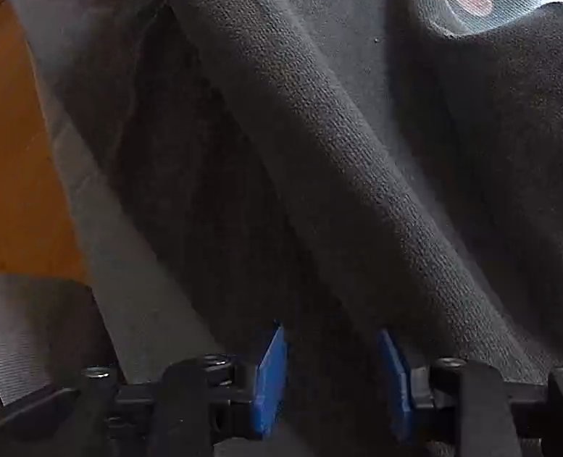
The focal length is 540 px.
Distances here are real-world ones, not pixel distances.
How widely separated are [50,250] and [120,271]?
103.7 centimetres

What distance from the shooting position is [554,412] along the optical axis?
0.257ft

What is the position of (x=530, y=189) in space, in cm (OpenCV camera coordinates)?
(8.8, -1.4, 17.8)

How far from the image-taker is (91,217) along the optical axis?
29.4 centimetres

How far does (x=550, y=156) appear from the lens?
0.17 metres

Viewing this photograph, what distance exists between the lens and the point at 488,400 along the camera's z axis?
3.15 inches

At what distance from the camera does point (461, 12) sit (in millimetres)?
241

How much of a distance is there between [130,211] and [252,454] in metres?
0.15

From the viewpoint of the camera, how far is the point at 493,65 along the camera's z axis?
184 mm

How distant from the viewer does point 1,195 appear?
4.398 feet

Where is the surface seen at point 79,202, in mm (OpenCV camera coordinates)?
(-119, -15, 303)

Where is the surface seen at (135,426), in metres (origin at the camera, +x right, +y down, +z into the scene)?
(-0.026, 0.034, 0.087)

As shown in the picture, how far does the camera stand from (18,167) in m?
1.33

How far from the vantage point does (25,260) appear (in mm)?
1231
